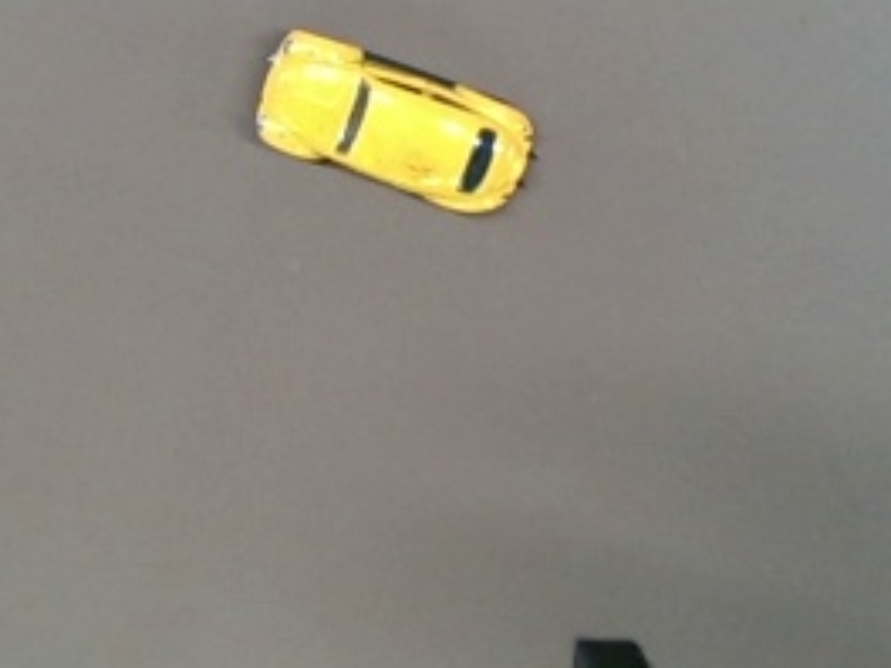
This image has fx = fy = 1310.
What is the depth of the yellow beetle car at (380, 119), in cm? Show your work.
Real size ≈ 10.6 cm
Endpoints: (267, 80), (526, 170)
Size in the image = √((526 - 267)² + (170 - 80)²) = 274 px
Depth = focal length × real size / size in the image = 1310 × 10.6 / 274 = 50.7 cm
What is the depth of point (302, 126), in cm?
50.4
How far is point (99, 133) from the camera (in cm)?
53.7
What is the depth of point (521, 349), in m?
0.536
